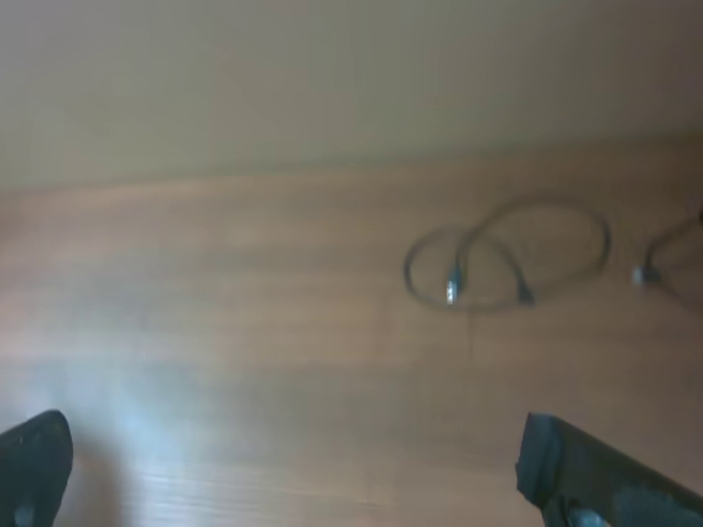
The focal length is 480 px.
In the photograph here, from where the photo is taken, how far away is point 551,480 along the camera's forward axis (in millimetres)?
89

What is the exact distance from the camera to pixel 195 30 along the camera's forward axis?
0.66m

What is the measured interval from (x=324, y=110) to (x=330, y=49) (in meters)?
0.10

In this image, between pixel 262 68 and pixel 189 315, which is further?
pixel 262 68

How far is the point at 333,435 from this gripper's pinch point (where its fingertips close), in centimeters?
44.9

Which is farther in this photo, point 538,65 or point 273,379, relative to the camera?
point 538,65

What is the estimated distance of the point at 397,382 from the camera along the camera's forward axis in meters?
0.55

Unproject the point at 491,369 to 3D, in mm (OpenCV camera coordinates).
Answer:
(154, 119, 549)

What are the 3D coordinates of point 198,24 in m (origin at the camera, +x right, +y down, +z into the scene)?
(-0.219, -0.343, 0.656)

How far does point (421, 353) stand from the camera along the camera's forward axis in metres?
0.57

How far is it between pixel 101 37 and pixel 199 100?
16.6 cm

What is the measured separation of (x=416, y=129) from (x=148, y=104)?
1.458 ft

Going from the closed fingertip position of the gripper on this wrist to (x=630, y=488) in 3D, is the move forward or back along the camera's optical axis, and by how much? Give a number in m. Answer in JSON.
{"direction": "back", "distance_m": 0.024}

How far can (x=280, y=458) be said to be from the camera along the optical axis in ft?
1.66

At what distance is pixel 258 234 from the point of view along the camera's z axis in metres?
0.74

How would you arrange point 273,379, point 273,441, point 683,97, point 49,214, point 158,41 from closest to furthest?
point 273,441, point 273,379, point 158,41, point 683,97, point 49,214

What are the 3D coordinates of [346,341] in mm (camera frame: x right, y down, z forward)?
(-8, 97, 593)

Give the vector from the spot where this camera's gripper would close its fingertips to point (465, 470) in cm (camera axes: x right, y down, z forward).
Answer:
(12.1, 17.0, 38.7)

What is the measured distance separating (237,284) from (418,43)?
1.395ft

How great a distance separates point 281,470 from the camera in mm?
496

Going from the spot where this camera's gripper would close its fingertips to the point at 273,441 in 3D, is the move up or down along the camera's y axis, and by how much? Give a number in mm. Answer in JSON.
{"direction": "down", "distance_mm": 162}

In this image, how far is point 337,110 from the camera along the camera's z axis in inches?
29.86

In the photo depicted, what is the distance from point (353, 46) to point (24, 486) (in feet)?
2.30

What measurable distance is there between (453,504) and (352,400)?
0.14 m

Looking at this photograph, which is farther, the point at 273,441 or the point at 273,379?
the point at 273,379

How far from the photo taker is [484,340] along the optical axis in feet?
1.88

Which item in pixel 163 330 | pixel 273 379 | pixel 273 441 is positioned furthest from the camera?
pixel 163 330
